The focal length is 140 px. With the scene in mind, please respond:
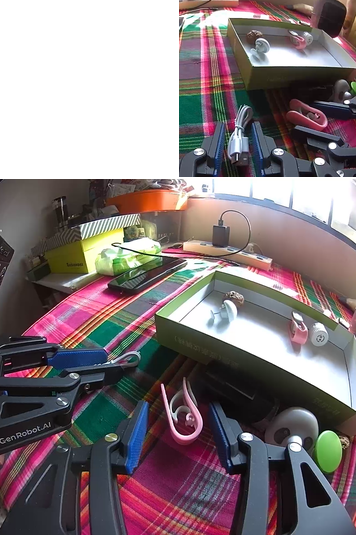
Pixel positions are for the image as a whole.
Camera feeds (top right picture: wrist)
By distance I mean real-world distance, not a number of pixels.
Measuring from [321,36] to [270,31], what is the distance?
14.9 centimetres

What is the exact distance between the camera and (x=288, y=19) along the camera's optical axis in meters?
0.414

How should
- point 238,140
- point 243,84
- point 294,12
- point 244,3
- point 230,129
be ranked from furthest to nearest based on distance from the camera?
1. point 294,12
2. point 244,3
3. point 243,84
4. point 230,129
5. point 238,140

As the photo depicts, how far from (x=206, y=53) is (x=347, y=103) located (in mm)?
203

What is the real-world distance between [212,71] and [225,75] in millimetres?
19

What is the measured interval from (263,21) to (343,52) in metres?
0.190

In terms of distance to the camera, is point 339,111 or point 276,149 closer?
point 276,149

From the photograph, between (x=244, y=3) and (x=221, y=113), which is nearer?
(x=221, y=113)

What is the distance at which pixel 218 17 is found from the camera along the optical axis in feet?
0.952

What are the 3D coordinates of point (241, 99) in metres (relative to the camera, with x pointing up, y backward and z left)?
(-0.012, -0.151, 0.030)

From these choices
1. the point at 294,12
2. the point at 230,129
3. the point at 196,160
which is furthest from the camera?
the point at 294,12

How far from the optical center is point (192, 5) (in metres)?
0.320

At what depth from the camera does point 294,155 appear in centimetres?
12.5

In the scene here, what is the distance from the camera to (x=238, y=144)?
3.94 inches

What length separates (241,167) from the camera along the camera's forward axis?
4.07 inches

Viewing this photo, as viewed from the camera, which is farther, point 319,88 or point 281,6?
point 281,6

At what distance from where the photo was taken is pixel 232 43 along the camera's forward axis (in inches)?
7.86

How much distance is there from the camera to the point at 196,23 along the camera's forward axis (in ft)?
0.826

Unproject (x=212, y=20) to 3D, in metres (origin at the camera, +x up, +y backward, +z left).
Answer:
(0.164, -0.275, 0.121)

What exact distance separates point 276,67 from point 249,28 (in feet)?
0.476

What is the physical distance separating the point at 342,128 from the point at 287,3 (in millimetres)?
648

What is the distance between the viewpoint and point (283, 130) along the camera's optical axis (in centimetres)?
14.1

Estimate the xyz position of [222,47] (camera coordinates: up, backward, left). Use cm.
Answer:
(6.9, -20.8, 7.2)
